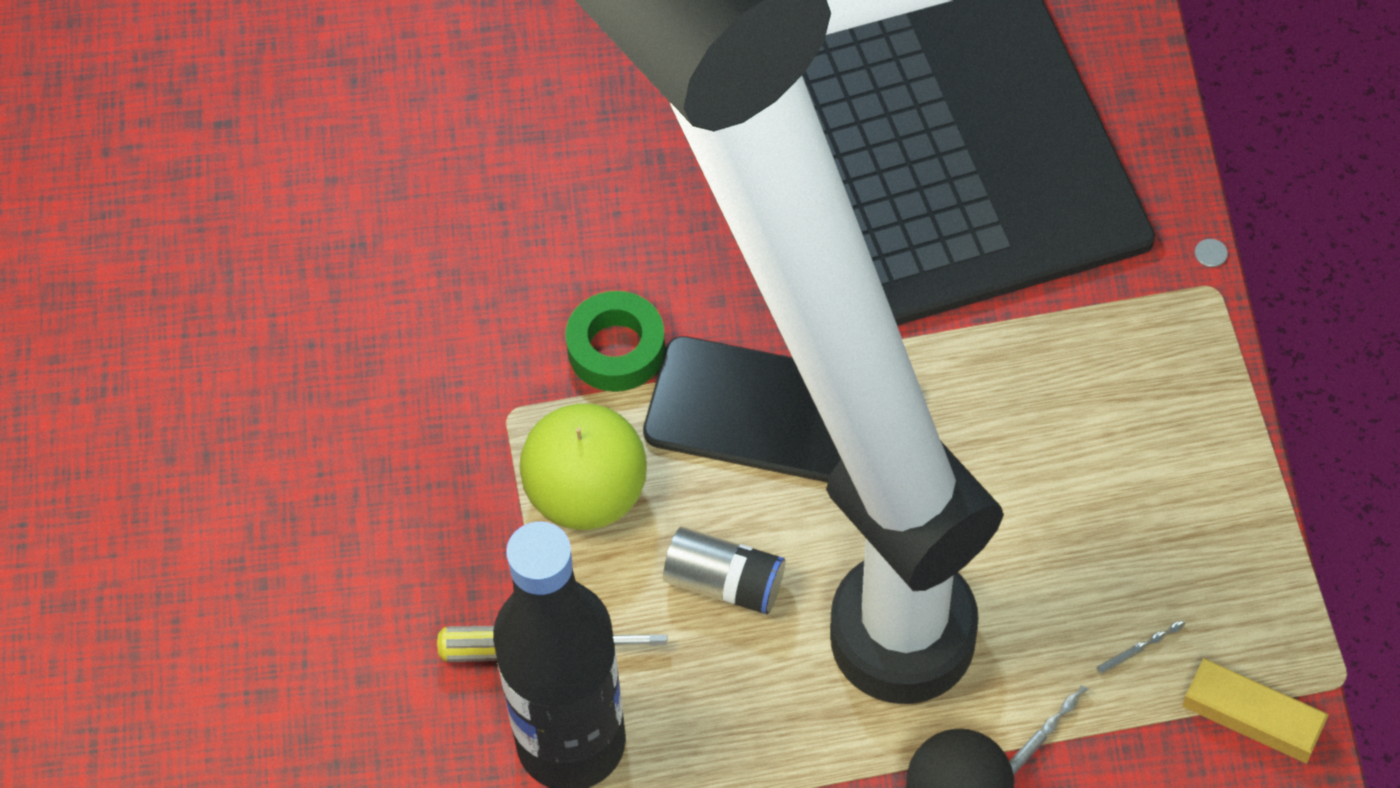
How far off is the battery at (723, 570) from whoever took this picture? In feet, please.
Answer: 5.1 ft
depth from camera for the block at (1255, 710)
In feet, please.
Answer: 4.9 ft
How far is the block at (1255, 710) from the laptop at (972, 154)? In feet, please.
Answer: 1.3 ft
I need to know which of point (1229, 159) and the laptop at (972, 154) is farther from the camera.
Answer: point (1229, 159)
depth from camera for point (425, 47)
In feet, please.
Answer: 5.8 ft
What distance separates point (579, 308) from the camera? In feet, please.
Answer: 5.4 ft
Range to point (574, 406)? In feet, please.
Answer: 5.1 ft
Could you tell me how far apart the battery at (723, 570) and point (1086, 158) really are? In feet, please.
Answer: 1.2 ft
